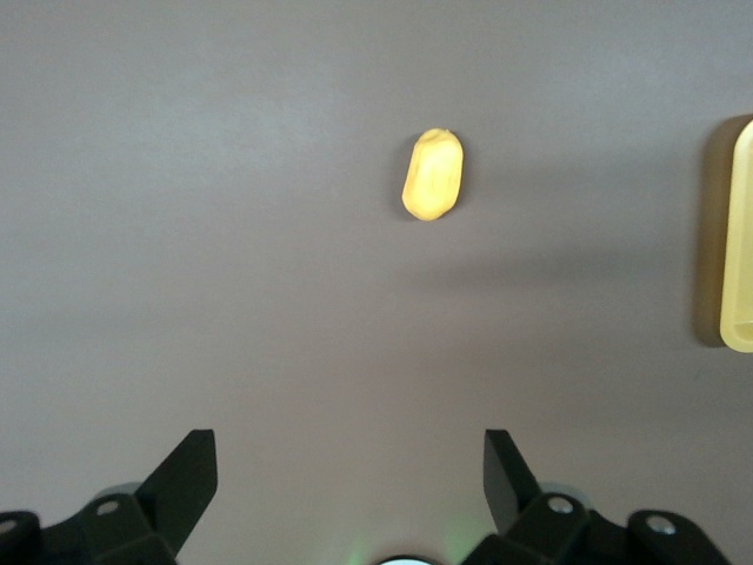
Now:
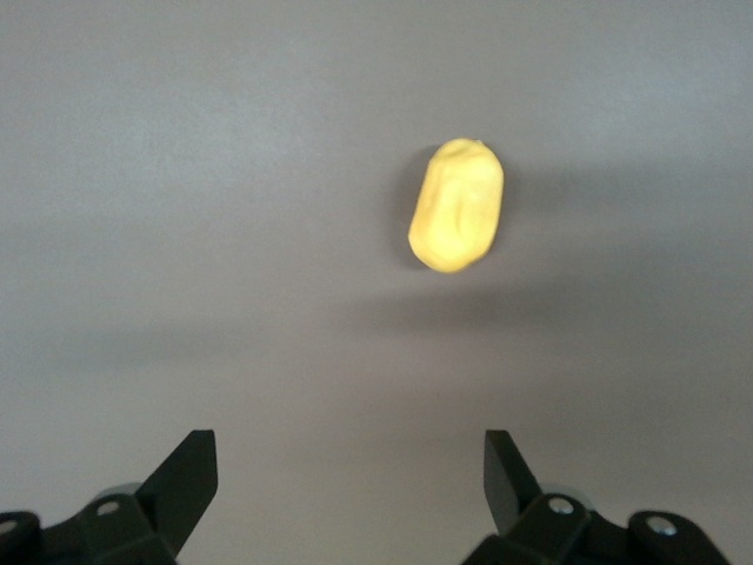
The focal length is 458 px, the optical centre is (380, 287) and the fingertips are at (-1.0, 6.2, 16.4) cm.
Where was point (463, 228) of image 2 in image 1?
[436, 189]
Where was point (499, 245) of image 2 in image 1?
[464, 200]
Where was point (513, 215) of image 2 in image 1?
[475, 181]
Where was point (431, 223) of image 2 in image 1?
[415, 186]
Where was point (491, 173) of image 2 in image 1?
[454, 152]
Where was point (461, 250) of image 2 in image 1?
[437, 204]
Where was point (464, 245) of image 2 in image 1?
[438, 200]
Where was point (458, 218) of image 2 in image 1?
[432, 182]
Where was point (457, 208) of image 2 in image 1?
[431, 176]
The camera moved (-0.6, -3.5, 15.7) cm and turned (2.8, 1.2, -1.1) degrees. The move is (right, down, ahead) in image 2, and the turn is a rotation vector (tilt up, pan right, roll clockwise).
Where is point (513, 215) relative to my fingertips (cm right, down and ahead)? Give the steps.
Same point in image 1: (475, 181)
Lens distortion: small
Without the rotation = (475, 181) rotated by (-2.8, -1.2, 1.1) degrees = (466, 206)
Parallax in x = 466 - 513 = -47 px
Pixels from centre = 466 - 380 = 86 px
Depth = (focal length * move right - pixels from centre * move ahead) / parallax = (458 * (-0.6) - 86 * 15.7) / (-47) = (-274.8 - 1350.2) / (-47) = -1625 / (-47) = 34.6 cm
Right of the camera = (x - centre x) * depth / focal length = (513 - 380) * 34.6 / 458 = 10.0 cm
Down from the camera = (y - centre y) * depth / focal length = (215 - 287) * 34.6 / 458 = -5.4 cm
From the fingertips = (right, down, depth) - fingertips = (10.0, -5.4, 34.6) - (-1.0, 6.2, 16.4) = (11.0, -11.6, 18.2) cm
Between the fingers? no
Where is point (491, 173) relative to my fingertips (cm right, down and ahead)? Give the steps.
Same point in image 1: (454, 152)
Lens distortion: small
Without the rotation = (454, 152) rotated by (-2.8, -1.2, 1.1) degrees = (446, 178)
Parallax in x = 446 - 491 = -45 px
Pixels from centre = 446 - 380 = 66 px
Depth = (focal length * move right - pixels from centre * move ahead) / parallax = (458 * (-0.6) - 66 * 15.7) / (-45) = (-274.8 - 1036.2) / (-45) = -1311 / (-45) = 29.1 cm
Right of the camera = (x - centre x) * depth / focal length = (491 - 380) * 29.1 / 458 = 7.1 cm
Down from the camera = (y - centre y) * depth / focal length = (173 - 287) * 29.1 / 458 = -7.2 cm
From the fingertips = (right, down, depth) - fingertips = (7.1, -7.2, 29.1) - (-1.0, 6.2, 16.4) = (8.1, -13.4, 12.7) cm
Between the fingers? no
